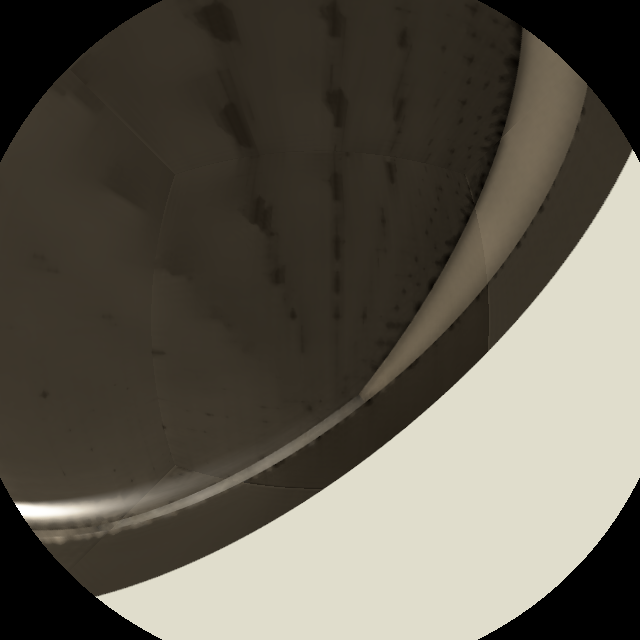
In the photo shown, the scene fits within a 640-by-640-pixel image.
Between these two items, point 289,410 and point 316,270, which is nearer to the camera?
point 316,270

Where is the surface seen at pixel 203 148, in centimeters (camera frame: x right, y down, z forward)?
(-3.6, -5.3, 4.4)

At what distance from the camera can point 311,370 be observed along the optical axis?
0.280 meters

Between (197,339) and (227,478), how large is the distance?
5.839 ft

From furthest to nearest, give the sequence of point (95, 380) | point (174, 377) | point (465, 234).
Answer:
point (465, 234) > point (174, 377) > point (95, 380)

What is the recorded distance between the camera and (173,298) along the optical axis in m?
0.078

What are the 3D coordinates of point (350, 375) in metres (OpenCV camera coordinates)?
(0.077, 0.141, 0.529)

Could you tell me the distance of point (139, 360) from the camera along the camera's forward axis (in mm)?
84

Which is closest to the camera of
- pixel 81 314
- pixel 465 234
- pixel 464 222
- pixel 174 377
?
pixel 81 314

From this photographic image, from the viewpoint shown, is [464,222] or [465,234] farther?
[465,234]

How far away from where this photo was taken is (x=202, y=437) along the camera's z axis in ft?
0.744

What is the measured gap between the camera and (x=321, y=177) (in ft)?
0.260

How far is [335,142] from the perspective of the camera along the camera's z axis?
68 millimetres

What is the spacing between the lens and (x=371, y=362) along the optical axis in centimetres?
59.5

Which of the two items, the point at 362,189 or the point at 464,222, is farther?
the point at 464,222

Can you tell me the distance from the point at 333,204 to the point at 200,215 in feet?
0.207

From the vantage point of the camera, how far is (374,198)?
0.108 m

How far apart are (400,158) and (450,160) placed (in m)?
0.071

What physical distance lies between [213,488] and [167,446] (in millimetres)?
1682

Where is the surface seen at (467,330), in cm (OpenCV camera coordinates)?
(3.3, 0.2, 4.1)

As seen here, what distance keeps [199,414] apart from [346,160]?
23.0 cm

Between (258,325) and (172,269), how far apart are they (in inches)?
2.81

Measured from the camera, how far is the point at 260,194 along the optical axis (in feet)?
0.230
